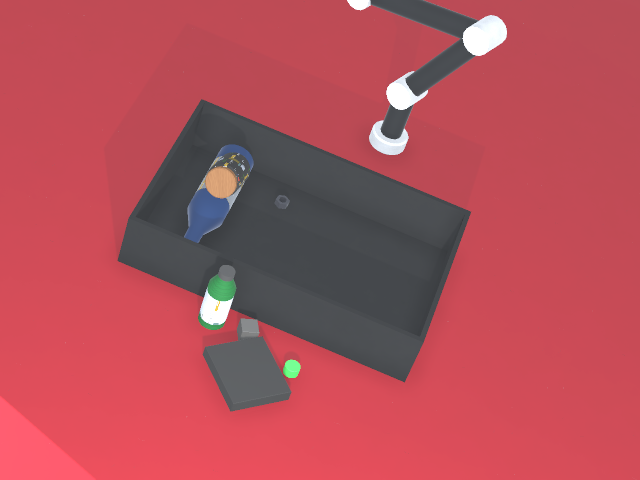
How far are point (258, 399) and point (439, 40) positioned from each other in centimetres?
128.3

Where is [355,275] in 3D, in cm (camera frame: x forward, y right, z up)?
(328.5, 7.1, -7.1)

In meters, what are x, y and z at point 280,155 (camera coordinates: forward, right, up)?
(3.374, -0.082, 0.175)

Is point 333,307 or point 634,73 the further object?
point 634,73

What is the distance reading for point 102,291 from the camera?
121.30 inches

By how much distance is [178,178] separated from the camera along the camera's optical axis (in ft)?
10.972

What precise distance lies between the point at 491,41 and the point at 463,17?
0.301ft

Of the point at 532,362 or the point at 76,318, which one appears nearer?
the point at 76,318

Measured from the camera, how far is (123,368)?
2.966m

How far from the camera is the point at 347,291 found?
10.655 ft

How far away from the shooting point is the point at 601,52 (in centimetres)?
406.2

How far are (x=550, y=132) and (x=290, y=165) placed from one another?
2.374 ft

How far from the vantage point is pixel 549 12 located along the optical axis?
4.123m

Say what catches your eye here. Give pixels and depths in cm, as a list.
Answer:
- cube (247, 329): 306.6 cm
- box (246, 373): 300.2 cm

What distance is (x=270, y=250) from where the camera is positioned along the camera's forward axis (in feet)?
10.729

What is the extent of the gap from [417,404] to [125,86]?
97.0 cm

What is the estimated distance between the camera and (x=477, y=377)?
318.3cm

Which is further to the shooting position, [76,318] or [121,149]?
[121,149]
